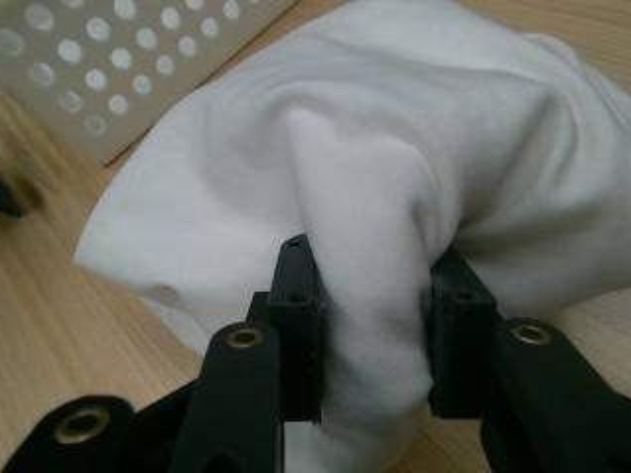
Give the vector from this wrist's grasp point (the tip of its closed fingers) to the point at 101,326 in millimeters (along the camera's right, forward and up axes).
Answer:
(-97, 62, -30)

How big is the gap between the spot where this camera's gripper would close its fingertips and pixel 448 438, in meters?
0.057

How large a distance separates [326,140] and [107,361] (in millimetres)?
133

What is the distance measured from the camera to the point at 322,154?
0.082m

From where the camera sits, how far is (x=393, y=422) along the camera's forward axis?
0.247 feet

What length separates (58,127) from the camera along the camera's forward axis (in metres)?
0.194

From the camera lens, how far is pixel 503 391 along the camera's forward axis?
0.065m

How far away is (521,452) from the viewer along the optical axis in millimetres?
60

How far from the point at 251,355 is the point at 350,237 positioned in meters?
0.027

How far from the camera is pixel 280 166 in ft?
0.308

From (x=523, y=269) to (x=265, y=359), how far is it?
62mm

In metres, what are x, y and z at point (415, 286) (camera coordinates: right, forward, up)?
(0.018, 0.076, -0.009)

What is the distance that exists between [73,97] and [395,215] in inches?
6.98

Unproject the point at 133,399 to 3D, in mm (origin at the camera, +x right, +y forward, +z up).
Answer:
(-65, 153, -58)

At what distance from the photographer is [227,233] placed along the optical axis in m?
0.102

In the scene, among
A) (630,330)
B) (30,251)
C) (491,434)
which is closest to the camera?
(491,434)

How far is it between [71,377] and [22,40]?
0.132 metres

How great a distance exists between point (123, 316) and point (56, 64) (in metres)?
0.108

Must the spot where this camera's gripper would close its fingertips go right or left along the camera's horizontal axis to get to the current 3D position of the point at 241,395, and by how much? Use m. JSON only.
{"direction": "left", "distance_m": 0.021}

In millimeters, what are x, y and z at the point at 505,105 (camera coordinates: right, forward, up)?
(36, 80, 25)

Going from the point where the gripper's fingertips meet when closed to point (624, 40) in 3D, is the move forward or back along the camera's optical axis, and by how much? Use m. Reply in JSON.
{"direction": "forward", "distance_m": 0.055}

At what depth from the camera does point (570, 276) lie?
0.299 feet

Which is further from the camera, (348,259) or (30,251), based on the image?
(30,251)

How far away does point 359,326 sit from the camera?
7.6 cm

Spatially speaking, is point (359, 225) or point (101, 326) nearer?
point (359, 225)

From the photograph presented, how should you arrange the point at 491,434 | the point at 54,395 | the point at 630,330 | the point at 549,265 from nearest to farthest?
the point at 491,434 < the point at 549,265 < the point at 630,330 < the point at 54,395
